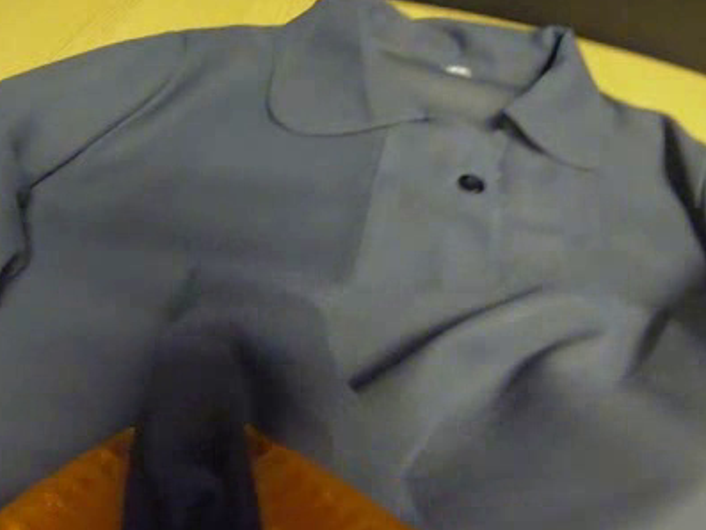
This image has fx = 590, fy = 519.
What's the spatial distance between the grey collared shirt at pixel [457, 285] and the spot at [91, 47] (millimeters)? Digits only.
286
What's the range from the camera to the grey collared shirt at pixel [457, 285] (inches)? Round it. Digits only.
10
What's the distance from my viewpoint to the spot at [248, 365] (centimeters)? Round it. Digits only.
19
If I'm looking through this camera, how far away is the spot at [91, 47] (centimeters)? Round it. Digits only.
32
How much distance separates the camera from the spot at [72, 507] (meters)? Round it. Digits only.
0.10
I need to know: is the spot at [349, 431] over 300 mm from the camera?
No
